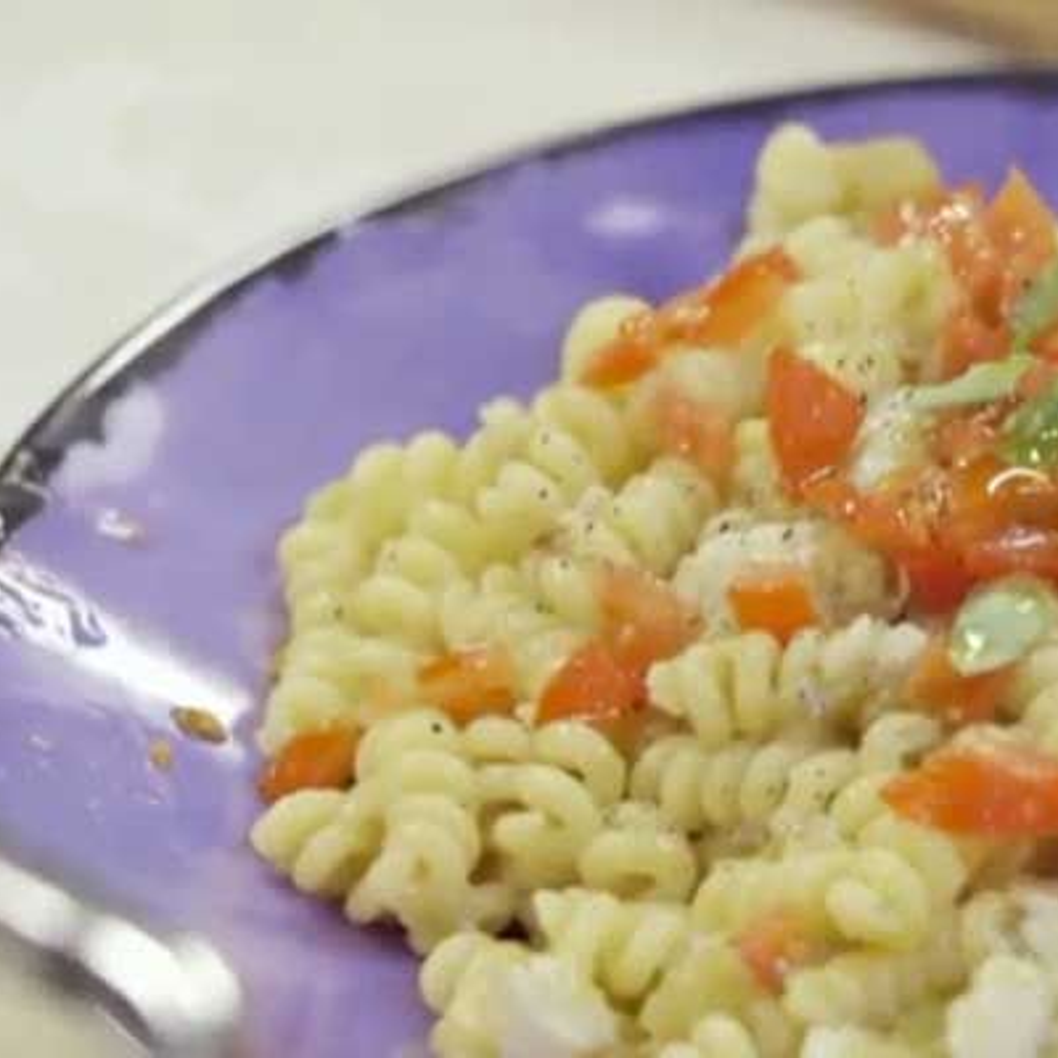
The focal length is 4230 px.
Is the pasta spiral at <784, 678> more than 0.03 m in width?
No.
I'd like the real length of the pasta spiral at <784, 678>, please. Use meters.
0.03
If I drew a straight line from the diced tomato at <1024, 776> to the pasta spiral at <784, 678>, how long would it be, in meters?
0.04
